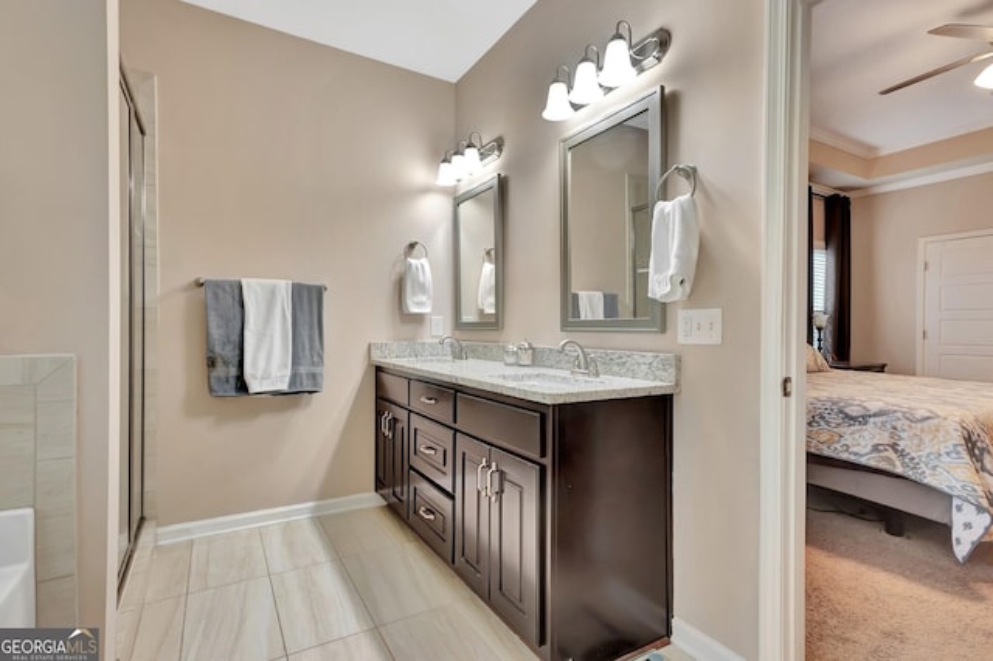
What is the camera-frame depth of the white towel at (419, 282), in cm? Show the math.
Edges: (417, 257), (417, 314)
Actual size across the line of sight ≈ 35.1 cm
Apparent size = 314 − 257 = 57 px
Focal length ≈ 460 px
Depth = focal length × actual size ÷ apparent size = 460 × 35.1 ÷ 57 = 283.3 cm
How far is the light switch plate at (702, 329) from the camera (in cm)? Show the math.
Edges: (677, 326), (722, 326)
Actual size across the line of sight ≈ 15.2 cm
Apparent size = 722 − 677 = 45 px
Depth = focal length × actual size ÷ apparent size = 460 × 15.2 ÷ 45 = 155.4 cm
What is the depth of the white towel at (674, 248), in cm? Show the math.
Edges: (677, 197), (671, 303)
Actual size across the line of sight ≈ 35.1 cm
Apparent size = √((677 − 671)² + (303 − 197)²) = 106 px
Depth = focal length × actual size ÷ apparent size = 460 × 35.1 ÷ 106 = 152.3 cm
